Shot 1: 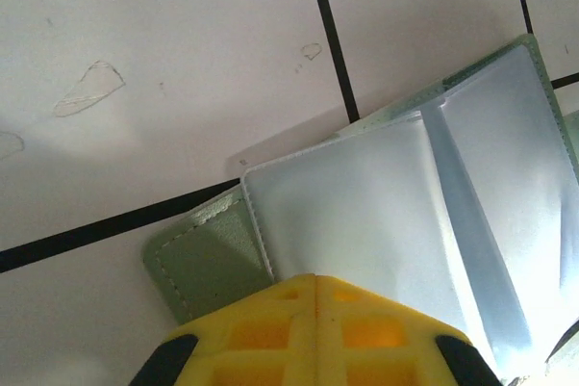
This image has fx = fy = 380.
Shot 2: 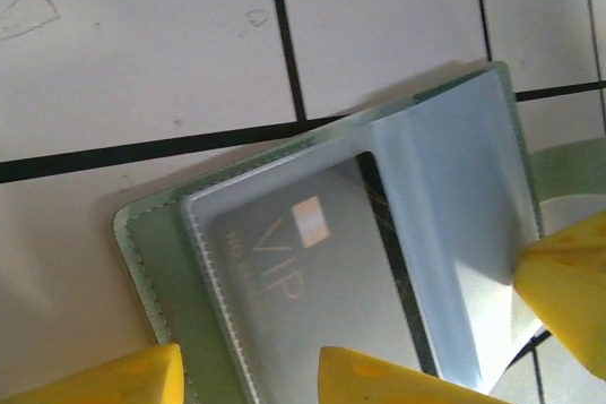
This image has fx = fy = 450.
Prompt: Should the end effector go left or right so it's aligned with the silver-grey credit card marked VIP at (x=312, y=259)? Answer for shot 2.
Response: right

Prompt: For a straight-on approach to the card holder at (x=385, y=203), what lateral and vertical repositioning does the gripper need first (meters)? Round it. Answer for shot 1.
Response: 0.02 right, then 0.01 up

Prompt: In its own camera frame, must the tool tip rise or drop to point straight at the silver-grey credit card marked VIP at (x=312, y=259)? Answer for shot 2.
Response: up

